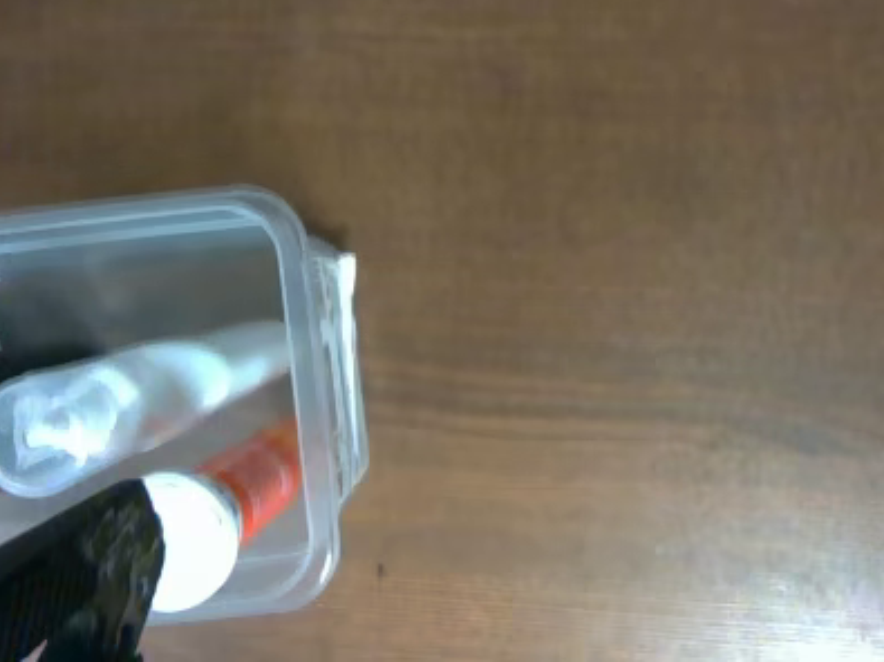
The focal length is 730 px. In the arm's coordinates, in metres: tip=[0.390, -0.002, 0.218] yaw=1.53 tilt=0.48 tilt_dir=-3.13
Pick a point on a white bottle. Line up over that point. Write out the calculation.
White bottle: pixel (92, 412)
Spot straight below the gripper: (524, 360)
Error right in the picture ~ -0.121 m
Error up in the picture ~ -0.004 m
Picture right, in the arm's axes = (cos(yaw), sin(yaw)) = (cos(1.53), sin(1.53)) = (0.041, 0.999)
Picture up, in the arm's axes = (-sin(yaw), cos(yaw)) = (-0.999, 0.041)
Move = error right * picture right + error up * picture up = -0.121 * (0.041, 0.999) + (-0.004) * (-0.999, 0.041) = (-0.001, -0.121) m
New position = tip + move = (0.390, -0.002) + (-0.001, -0.121) = (0.389, -0.123) m
Length of the move = sqrt((-0.001)**2 + (-0.121)**2) = 0.121 m
Already lined up (within 0.02 m)? 0.121 >= 0.02, so no
